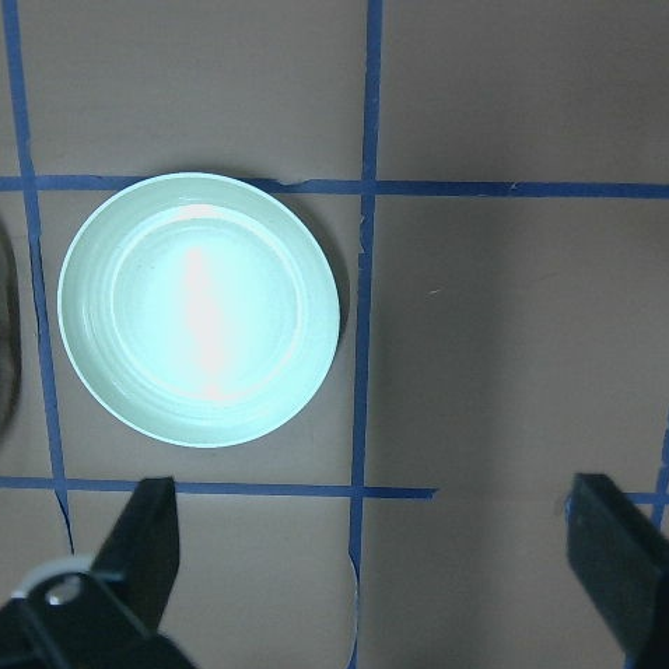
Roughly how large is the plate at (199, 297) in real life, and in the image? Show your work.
Real size ≈ 19.7 cm
Edges: (58, 310), (337, 310)
Apparent size = 337 - 58 = 279 px
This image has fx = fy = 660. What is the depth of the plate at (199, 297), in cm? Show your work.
Distance = focal length * real size / apparent size = 660 * 19.7 / 279 = 46.6 cm
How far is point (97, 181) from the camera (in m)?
0.456
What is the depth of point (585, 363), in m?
0.484
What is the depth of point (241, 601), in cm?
54.9
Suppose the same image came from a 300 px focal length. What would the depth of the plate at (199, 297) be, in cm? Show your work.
Distance = focal length * real size / apparent size = 300 * 19.7 / 279 = 21.2 cm
